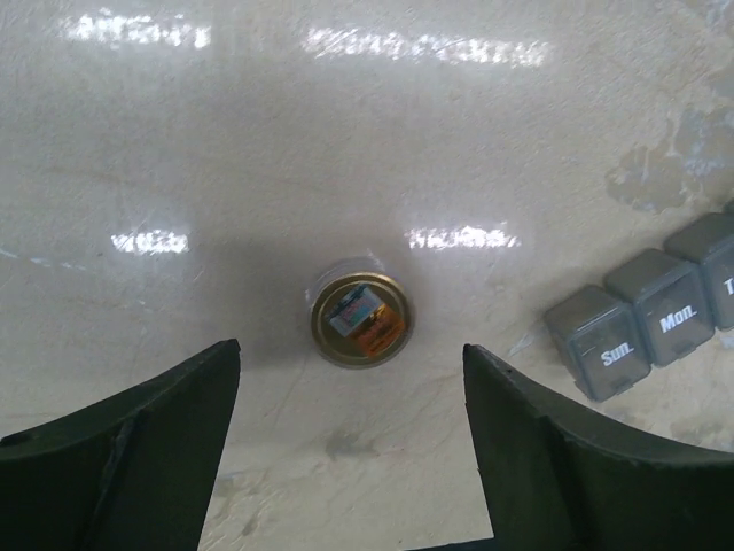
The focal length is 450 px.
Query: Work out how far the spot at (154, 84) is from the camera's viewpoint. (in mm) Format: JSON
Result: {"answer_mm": 133}
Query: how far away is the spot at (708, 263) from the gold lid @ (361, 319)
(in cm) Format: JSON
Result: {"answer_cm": 12.9}
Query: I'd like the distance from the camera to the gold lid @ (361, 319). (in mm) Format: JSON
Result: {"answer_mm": 157}
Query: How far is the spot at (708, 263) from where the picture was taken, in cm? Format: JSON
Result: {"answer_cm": 16.3}
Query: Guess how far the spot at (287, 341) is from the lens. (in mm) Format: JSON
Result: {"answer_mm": 170}
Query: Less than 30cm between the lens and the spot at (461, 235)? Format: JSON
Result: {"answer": true}
